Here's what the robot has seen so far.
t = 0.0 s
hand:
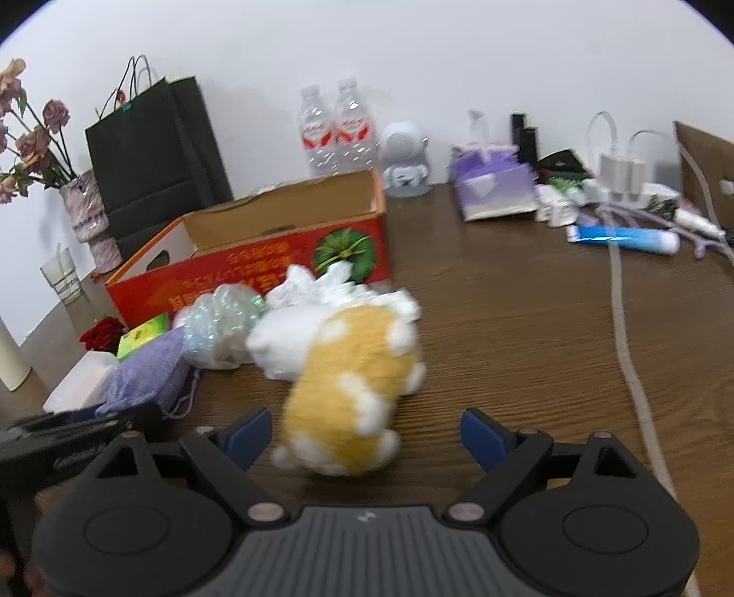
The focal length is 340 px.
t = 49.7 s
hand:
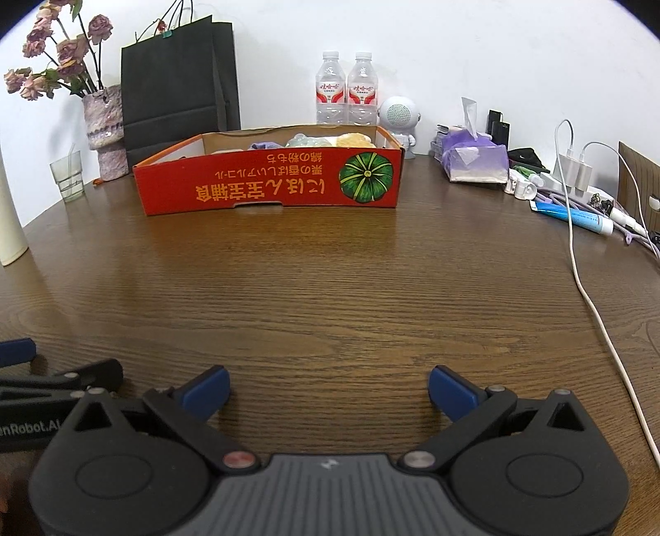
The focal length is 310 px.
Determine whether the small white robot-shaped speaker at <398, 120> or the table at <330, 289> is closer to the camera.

Closer: the table

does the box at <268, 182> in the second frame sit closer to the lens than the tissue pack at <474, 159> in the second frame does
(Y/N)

Y

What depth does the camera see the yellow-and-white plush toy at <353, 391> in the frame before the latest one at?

Maybe 16 centimetres.

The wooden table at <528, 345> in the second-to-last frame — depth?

That's 23 centimetres.

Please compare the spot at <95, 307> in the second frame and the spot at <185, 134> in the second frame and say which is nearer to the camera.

It's the spot at <95, 307> in the second frame.

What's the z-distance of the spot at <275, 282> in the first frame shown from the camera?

The camera is 32 centimetres from the spot at <275, 282> in the first frame shown.

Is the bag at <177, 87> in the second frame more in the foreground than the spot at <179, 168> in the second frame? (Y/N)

N

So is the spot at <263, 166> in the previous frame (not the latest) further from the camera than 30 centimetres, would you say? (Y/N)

Y

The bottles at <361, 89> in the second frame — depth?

About 50 centimetres from the camera.

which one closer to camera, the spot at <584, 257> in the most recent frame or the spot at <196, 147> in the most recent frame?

It looks like the spot at <584, 257> in the most recent frame is nearer.

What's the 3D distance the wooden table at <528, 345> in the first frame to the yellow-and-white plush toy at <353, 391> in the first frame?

Roughly 14 centimetres in a straight line.

